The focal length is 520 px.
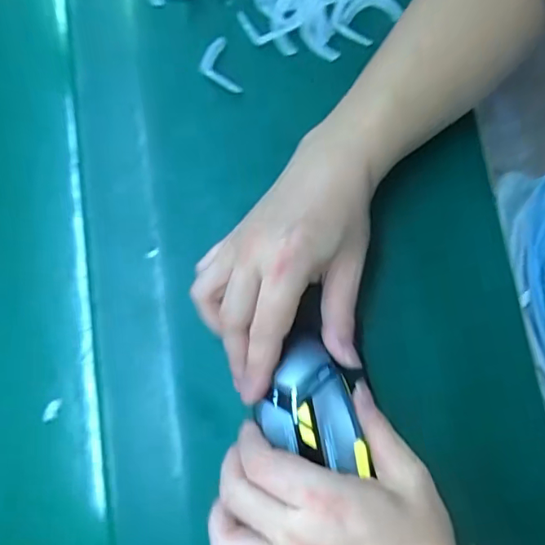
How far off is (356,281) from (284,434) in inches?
4.17

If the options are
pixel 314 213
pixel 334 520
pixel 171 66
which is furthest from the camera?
pixel 171 66

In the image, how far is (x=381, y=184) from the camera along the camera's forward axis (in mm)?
355

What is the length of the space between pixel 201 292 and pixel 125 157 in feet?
0.470

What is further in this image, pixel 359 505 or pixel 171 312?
pixel 171 312

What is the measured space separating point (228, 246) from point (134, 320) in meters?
0.091

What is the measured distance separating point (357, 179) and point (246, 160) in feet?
0.314

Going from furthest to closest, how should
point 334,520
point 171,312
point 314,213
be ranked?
point 171,312, point 314,213, point 334,520

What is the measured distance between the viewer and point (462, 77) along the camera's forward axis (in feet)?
1.228

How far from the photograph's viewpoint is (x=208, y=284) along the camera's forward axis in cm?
32.8

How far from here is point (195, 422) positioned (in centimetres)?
33.7

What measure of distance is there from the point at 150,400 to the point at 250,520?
114 mm

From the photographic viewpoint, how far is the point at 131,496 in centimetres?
33.1

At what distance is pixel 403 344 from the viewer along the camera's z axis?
36.9 centimetres

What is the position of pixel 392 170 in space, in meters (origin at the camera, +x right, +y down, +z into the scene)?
(0.081, -0.068, 0.361)

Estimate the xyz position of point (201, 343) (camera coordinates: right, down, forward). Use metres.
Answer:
(-0.049, 0.049, 0.349)

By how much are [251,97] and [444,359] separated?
244mm

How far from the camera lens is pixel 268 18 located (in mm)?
425

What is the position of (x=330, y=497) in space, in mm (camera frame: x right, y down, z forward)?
(30, 117, 256)

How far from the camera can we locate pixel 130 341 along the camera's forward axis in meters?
0.359

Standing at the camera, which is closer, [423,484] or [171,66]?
[423,484]

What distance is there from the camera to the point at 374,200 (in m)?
0.354

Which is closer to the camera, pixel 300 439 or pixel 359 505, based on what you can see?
pixel 359 505
